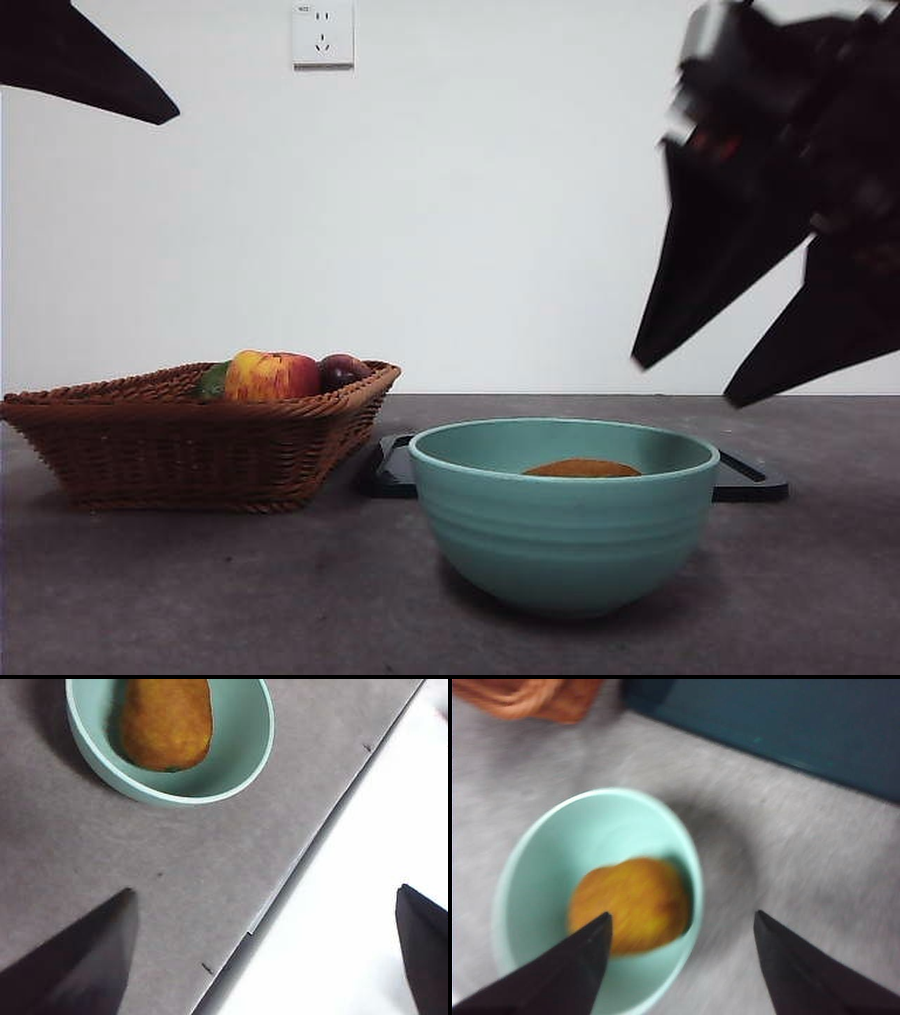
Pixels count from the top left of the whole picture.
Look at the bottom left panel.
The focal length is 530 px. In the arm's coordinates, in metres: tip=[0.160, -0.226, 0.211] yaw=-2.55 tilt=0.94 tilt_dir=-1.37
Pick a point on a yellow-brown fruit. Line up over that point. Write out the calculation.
Yellow-brown fruit: pixel (167, 713)
Going straight down, the gripper lands at: (102, 987)
Error right in the picture ≈ 0.008 m
Error up in the picture ≈ 0.141 m
Picture right, in the arm's axes = (cos(yaw), sin(yaw)) = (cos(-2.55), sin(-2.55)) = (-0.830, -0.558)
Picture up, in the arm's axes = (-sin(yaw), cos(yaw)) = (0.558, -0.830)
Move = error right × picture right + error up × picture up = 0.008 × (-0.830, -0.558) + 0.141 × (0.558, -0.830) = (0.072, -0.121) m
New position = tip + move = (0.160, -0.226) + (0.072, -0.121) = (0.232, -0.347) m
Distance to move = √(0.072² + (-0.121)²) = 0.141 m
Lined up before the move (within 0.02 m)? 0.141 ≥ 0.02, so no
